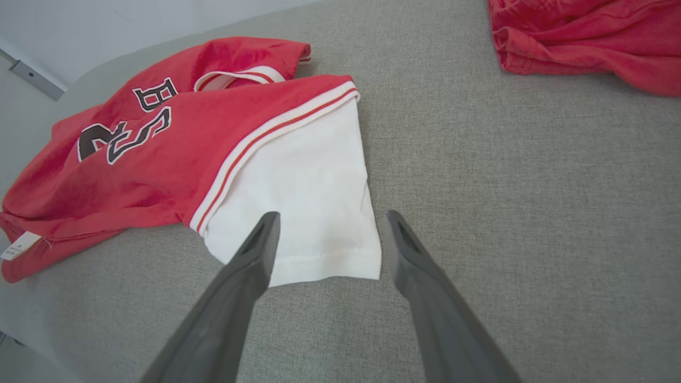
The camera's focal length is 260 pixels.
Does point (425, 172) or point (571, 357) sit farther from the camera? point (425, 172)
Would you say point (552, 19) is behind point (597, 245), depth-wise, from the camera's view? yep
I'd like the distance from the camera to point (228, 138). (Unit: cm) 18.1
Guess how far point (128, 289) is from the lens. (Unit: cm) 20.8
From this vantage point, how far off is point (433, 153), in cm? 17.1
Estimate how far point (425, 172) lies from point (552, 19) in the physical scene. (Unit: cm) 12.5
